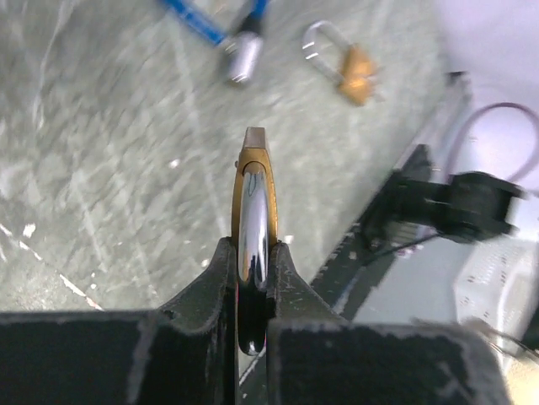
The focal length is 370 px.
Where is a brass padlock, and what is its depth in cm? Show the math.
Position in the image: (354, 82)
Edge pixels: (326, 76), (357, 44)
Apparent size = sqrt((357 - 326)^2 + (76 - 44)^2) = 45 px
Physical size: about 5.3 cm
Depth = focal length * physical size / apparent size = 370 * 5.3 / 45 = 43.6 cm
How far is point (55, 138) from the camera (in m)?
0.238
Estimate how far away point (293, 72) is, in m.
0.374
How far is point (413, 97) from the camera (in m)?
0.548
